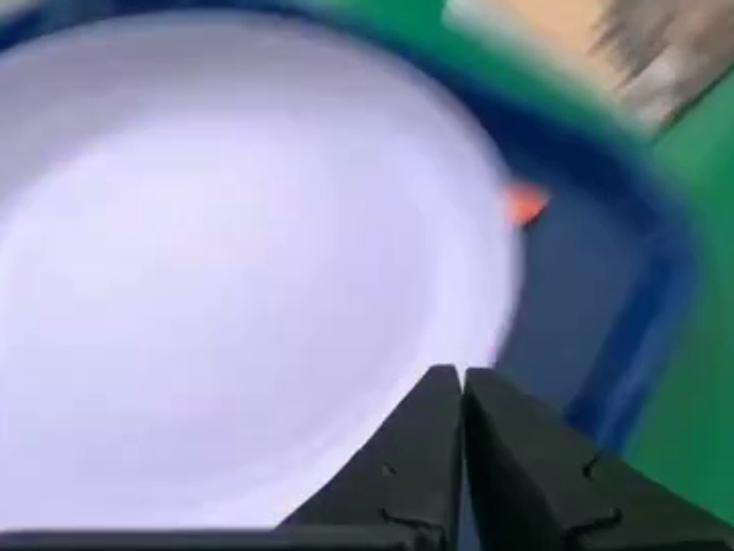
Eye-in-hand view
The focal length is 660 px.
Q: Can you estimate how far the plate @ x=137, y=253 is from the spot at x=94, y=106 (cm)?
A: About 8.9 centimeters, straight-line.
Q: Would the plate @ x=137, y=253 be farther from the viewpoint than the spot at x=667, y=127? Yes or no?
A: No.
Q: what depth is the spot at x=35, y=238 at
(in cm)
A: The depth is 32.9 centimeters.
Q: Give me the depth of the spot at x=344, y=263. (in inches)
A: The depth is 12.9 inches.
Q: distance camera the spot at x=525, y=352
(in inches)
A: 12.0 inches or so.
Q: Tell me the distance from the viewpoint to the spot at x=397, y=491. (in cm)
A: Maybe 6.4 centimeters.
